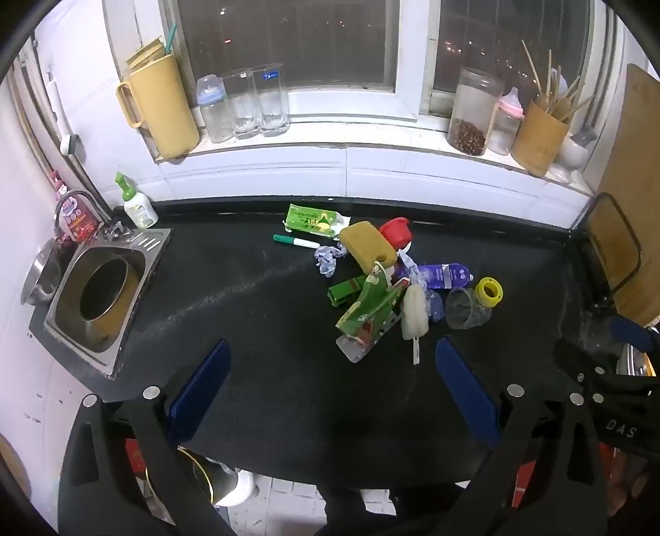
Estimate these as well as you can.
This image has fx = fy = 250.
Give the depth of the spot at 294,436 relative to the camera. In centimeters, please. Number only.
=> 31.1
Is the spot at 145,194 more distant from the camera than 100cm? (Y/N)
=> N
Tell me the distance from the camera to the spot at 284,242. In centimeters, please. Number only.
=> 51.1
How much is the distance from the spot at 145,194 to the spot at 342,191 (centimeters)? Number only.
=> 54.6
